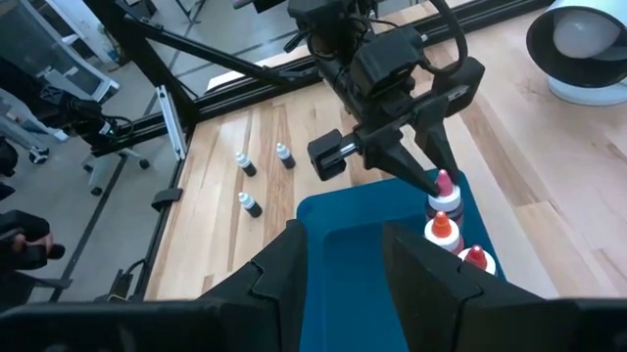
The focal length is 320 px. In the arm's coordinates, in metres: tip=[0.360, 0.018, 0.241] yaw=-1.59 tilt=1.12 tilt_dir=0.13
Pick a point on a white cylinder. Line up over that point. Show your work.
White cylinder: pixel (580, 44)
Where the gripper would land: below the picture
Gap right in the picture ≈ 0.251 m
Gap up in the picture ≈ 0.287 m
Picture right, in the arm's axes = (cos(yaw), sin(yaw)) = (cos(-1.59), sin(-1.59)) = (-0.019, -1.000)
Picture up, in the arm's axes = (-sin(yaw), cos(yaw)) = (1.000, -0.019)
Move = gap right × picture right + gap up × picture up = 0.251 × (-0.019, -1.000) + 0.287 × (1.000, -0.019) = (0.282, -0.256) m
Goal = tip + move = (0.360, 0.018) + (0.282, -0.256) = (0.642, -0.238) m
Distance to move = √(0.282² + (-0.256)²) = 0.381 m
Lined up to begin with (within 0.02 m)? 0.381 ≥ 0.02, so no
